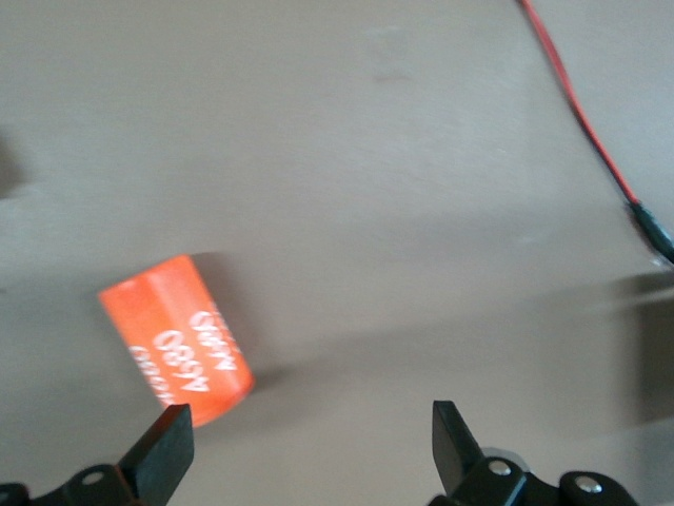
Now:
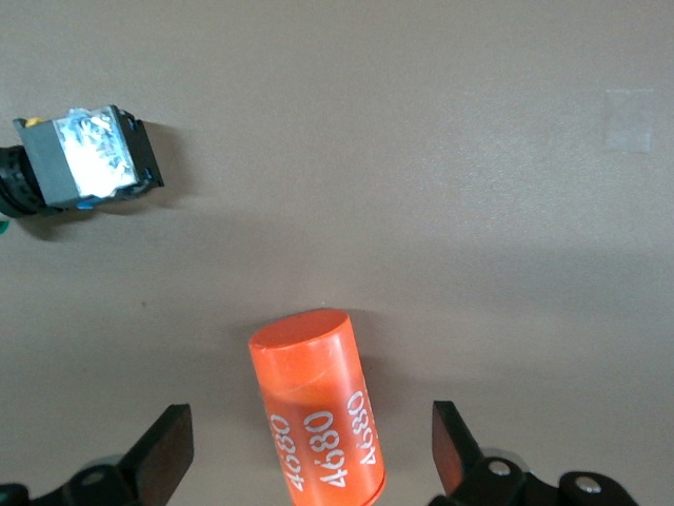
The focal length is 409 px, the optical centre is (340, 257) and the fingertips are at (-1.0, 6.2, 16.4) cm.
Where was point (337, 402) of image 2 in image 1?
[178, 321]
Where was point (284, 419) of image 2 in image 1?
[138, 346]
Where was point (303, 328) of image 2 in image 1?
[144, 272]
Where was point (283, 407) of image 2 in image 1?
[135, 336]
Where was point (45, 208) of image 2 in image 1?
out of view
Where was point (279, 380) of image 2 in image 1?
[125, 314]
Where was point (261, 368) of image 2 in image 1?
[109, 309]
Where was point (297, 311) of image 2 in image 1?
[148, 265]
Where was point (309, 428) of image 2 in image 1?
[159, 347]
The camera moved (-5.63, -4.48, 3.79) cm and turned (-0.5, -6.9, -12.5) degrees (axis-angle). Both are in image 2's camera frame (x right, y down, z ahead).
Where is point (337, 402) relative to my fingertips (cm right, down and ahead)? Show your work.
In image 1: (178, 321)
Lens distortion: small
With the camera's turn undone = (178, 321) rotated by (0.5, 6.9, 12.5) degrees = (223, 285)
Shift in y = 285 - 402 = -117 px
Pixels from centre = 285 - 257 = 28 px
Depth = (focal length * move down - pixels from centre * move ahead) / shift = (409 * (-4.48) - 28 * 3.79) / (-117) = (-1832.32 - 106.12) / (-117) = -1938.44 / (-117) = 16.6 cm
Right of the camera = (x - centre x) * depth / focal length = (337 - 340) * 16.6 / 409 = -0.1 cm
Down from the camera = (y - centre y) * depth / focal length = (402 - 257) * 16.6 / 409 = 5.9 cm
From the fingertips = (right, down, depth) - fingertips = (-0.1, 5.9, 16.6) - (-1.0, 6.2, 16.4) = (0.9, -0.3, 0.2) cm
Is that point where the fingertips would close? yes
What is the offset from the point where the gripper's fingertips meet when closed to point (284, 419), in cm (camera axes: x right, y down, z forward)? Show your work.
In image 1: (138, 346)
Lens distortion: small
With the camera's turn undone = (138, 346) rotated by (0.5, 6.9, 12.5) degrees = (183, 300)
Shift in y = 300 - 419 = -119 px
Pixels from centre = 300 - 257 = 43 px
Depth = (focal length * move down - pixels from centre * move ahead) / shift = (409 * (-4.48) - 43 * 3.79) / (-119) = (-1832.32 - 162.97) / (-119) = -1995.29 / (-119) = 16.8 cm
Right of the camera = (x - centre x) * depth / focal length = (284 - 340) * 16.8 / 409 = -2.3 cm
Down from the camera = (y - centre y) * depth / focal length = (419 - 257) * 16.8 / 409 = 6.7 cm
From the fingertips = (right, down, depth) - fingertips = (-2.3, 6.7, 16.8) - (-1.0, 6.2, 16.4) = (-1.3, 0.5, 0.4) cm
Is that point where the fingertips would close? yes
